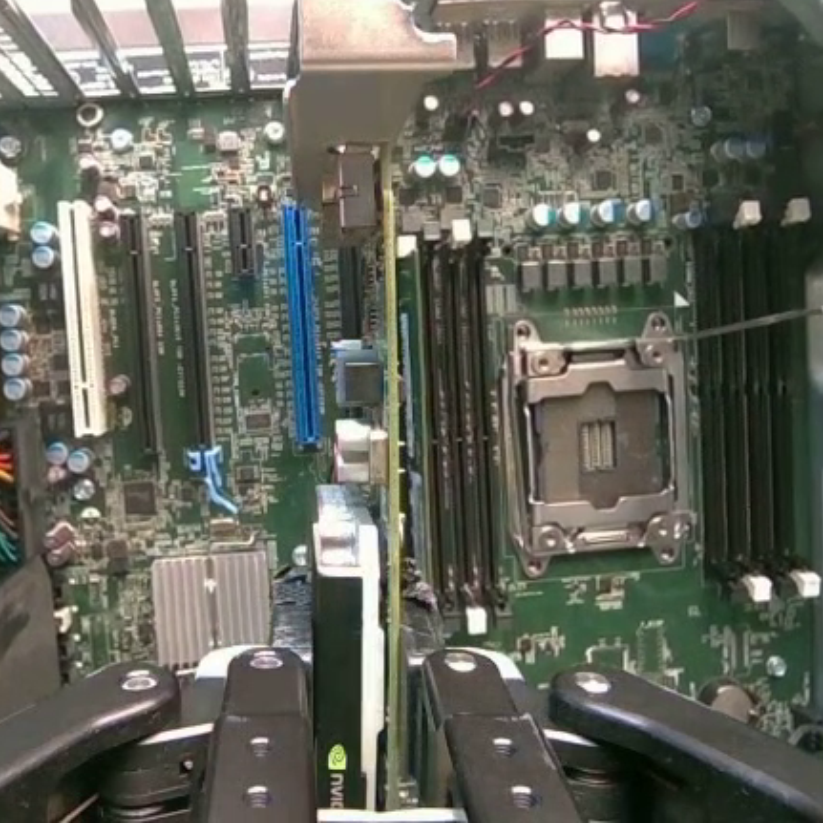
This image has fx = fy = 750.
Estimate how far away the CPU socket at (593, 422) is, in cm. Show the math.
Real span: about 8.3 cm
Edge pixels: (589, 342), (601, 548)
Span in the image = sqrt((601 - 589)^2 + (548 - 342)^2) = 206 px
Distance from the camera = focal length * real span / span in the image = 750 * 8.3 / 206 = 30.2 cm
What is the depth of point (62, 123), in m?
0.28
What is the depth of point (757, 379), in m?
0.30
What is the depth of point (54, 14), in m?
0.21
